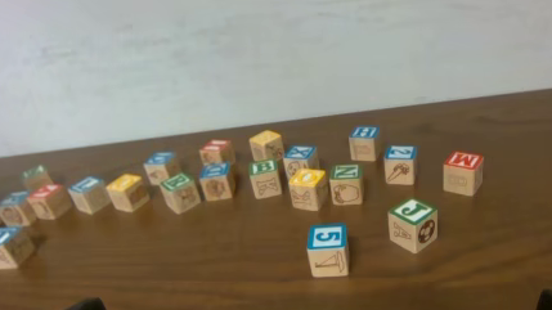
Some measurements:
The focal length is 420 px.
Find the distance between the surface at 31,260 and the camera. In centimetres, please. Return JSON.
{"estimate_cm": 44.5}

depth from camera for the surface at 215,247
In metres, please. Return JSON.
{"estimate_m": 0.396}

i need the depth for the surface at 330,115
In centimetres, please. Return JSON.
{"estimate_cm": 61.7}

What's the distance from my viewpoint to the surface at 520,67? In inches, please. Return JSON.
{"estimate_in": 21.7}

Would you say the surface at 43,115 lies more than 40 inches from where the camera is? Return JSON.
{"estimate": false}

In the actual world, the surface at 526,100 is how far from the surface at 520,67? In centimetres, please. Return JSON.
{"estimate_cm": 5.0}

